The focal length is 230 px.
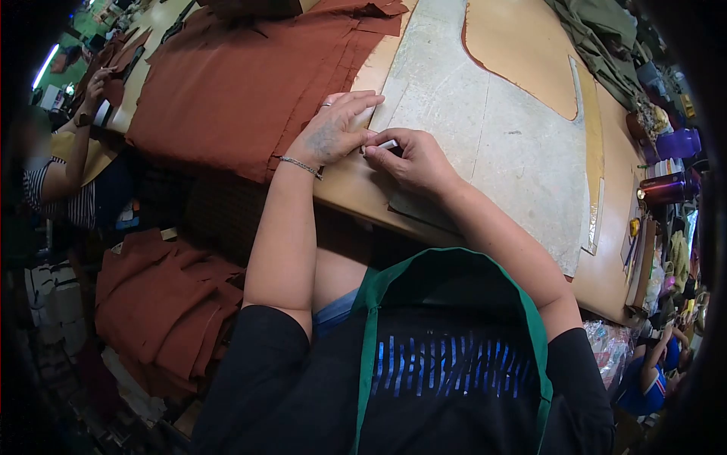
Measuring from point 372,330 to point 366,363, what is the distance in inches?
1.27

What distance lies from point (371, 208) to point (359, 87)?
17.9 centimetres

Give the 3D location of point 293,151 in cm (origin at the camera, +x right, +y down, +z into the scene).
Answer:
(-7.6, -9.0, 24.2)

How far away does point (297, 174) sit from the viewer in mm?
241

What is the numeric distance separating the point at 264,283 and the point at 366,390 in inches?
6.43

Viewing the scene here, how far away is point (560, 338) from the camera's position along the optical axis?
6.23 inches

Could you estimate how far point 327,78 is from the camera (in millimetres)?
284

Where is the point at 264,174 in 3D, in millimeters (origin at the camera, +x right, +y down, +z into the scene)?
(-131, -79, 292)

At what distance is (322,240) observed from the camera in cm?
167.9

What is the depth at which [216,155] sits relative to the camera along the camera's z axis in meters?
0.29

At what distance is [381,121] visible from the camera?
28.8cm

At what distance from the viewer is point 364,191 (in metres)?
0.29

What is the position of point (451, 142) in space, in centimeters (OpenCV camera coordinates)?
(12.3, -12.2, 28.4)

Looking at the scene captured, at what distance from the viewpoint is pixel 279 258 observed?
24.4 centimetres

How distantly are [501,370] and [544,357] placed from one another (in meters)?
0.05

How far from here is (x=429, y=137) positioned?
0.23 metres
